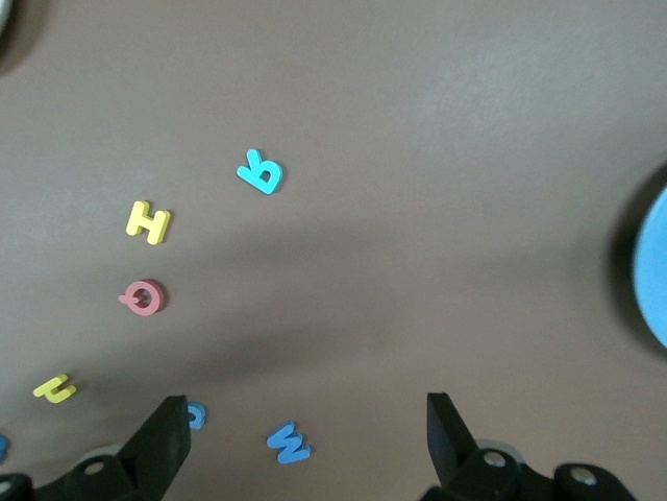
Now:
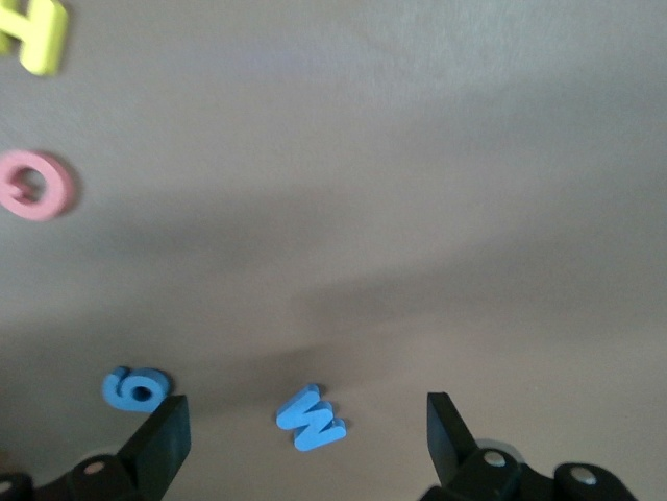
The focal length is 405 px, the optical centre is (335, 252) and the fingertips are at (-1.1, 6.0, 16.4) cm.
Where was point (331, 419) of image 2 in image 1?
[301, 444]
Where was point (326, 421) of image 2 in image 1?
[297, 445]
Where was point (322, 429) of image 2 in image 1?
[295, 450]
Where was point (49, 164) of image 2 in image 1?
[152, 286]
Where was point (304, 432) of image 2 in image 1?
[284, 451]
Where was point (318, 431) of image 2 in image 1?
[292, 451]
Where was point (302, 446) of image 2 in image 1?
[282, 460]
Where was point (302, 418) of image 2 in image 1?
[282, 441]
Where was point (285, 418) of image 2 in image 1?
[272, 440]
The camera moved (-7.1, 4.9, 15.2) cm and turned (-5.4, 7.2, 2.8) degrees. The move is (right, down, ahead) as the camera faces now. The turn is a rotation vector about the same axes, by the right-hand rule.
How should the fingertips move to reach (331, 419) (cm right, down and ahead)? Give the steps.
Match in image 1: (301, 444)
Lens distortion: small
Corrected for the turn = (301, 444) rotated by (5.4, -7.2, -2.8) degrees = (260, 404)
Shift in x = 260 - 331 = -71 px
Pixels from centre = 260 - 335 = -75 px
Depth = (focal length · move right - pixels from centre · move ahead) / shift = (405 · (-7.1) - (-75) · 15.2) / (-71) = (-2875.5 - (-1140)) / (-71) = -1735.5 / (-71) = 24.4 cm
Right of the camera = (x - centre x) · depth / focal length = (331 - 335) · 24.4 / 405 = -0.2 cm
Down from the camera = (y - centre y) · depth / focal length = (419 - 252) · 24.4 / 405 = 10.1 cm
From the fingertips = (right, down, depth) - fingertips = (-0.2, 10.1, 24.4) - (-1.1, 6.0, 16.4) = (0.9, 4.1, 8.0) cm
Is that point where the fingertips would close? no
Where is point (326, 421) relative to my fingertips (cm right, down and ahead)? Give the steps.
Match in image 1: (297, 445)
Lens distortion: small
Corrected for the turn = (297, 445) rotated by (5.4, -7.2, -2.8) degrees = (256, 406)
Shift in x = 256 - 326 = -70 px
Pixels from centre = 256 - 335 = -79 px
Depth = (focal length · move right - pixels from centre · move ahead) / shift = (405 · (-7.1) - (-79) · 15.2) / (-70) = (-2875.5 - (-1200.8)) / (-70) = -1674.7 / (-70) = 23.9 cm
Right of the camera = (x - centre x) · depth / focal length = (326 - 335) · 23.9 / 405 = -0.5 cm
Down from the camera = (y - centre y) · depth / focal length = (421 - 252) · 23.9 / 405 = 10.0 cm
From the fingertips = (right, down, depth) - fingertips = (-0.5, 10.0, 23.9) - (-1.1, 6.0, 16.4) = (0.6, 4.0, 7.5) cm
Is that point where the fingertips would close? no
